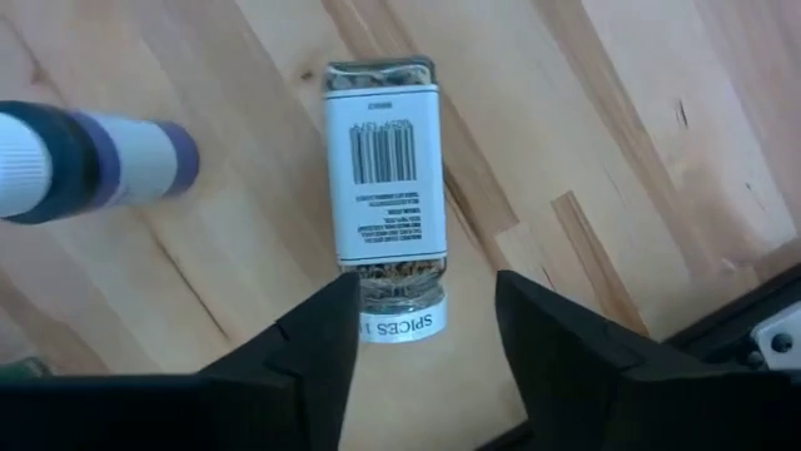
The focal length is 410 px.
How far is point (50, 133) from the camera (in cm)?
11.1
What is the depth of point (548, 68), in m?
0.19
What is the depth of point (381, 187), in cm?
14.9
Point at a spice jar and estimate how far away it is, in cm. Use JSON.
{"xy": [384, 213], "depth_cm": 15.0}
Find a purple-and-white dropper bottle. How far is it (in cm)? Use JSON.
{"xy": [94, 160], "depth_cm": 12.1}
